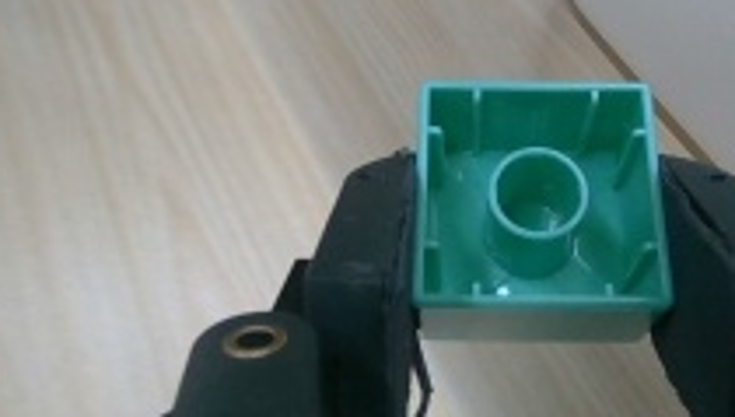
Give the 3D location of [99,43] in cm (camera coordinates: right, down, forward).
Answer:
(-8.6, -5.4, 25.7)

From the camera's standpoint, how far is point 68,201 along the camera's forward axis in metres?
0.231

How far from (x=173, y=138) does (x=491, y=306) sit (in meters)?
0.166

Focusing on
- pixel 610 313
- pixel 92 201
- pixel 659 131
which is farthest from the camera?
pixel 92 201

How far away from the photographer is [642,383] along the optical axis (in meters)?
0.178

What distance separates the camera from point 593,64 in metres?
0.220

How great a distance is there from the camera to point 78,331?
211 mm

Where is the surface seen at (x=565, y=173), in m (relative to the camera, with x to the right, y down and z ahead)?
(0.025, -0.004, 0.093)

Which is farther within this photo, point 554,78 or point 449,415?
point 554,78

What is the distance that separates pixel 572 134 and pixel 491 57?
131 mm

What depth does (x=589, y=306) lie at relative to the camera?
8.5cm

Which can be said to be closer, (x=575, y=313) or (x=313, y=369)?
(x=313, y=369)

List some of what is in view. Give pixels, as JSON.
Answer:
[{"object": "small teal-green square plastic brick", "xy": [540, 219]}]

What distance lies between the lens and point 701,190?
3.30 inches

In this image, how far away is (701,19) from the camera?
159 mm

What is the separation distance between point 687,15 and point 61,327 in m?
0.176

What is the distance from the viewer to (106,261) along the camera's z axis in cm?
22.0

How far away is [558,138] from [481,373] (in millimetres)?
97
